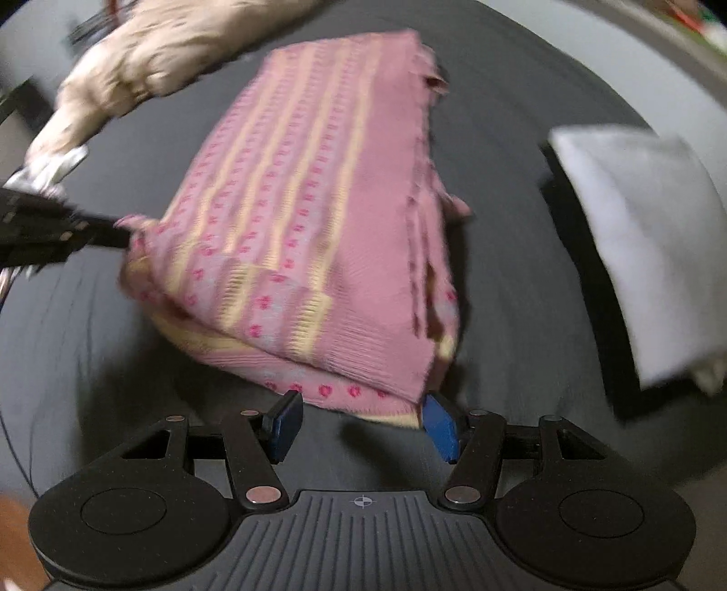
[INFO] range to point (415,330): 0.218 m
[INFO] range to point (590,155): 0.213 m
[INFO] range to point (581,194): 0.207 m
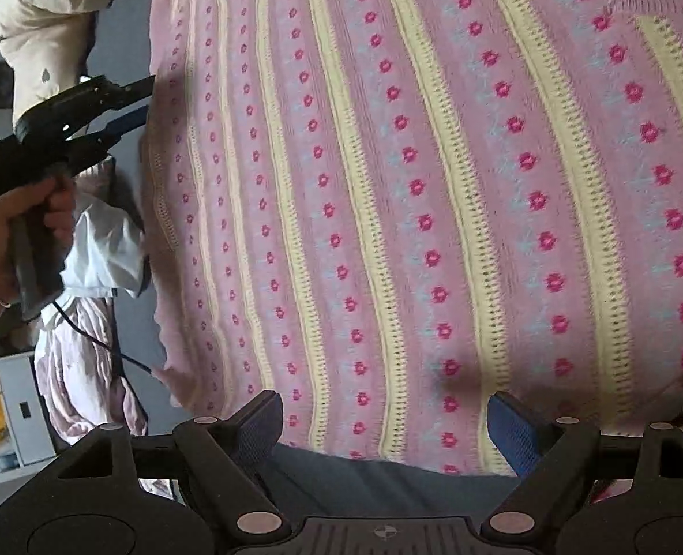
[INFO] range to point (183,377): 0.360 m
[INFO] range to point (582,296): 0.148 m
[INFO] range to point (95,149): 0.355 m
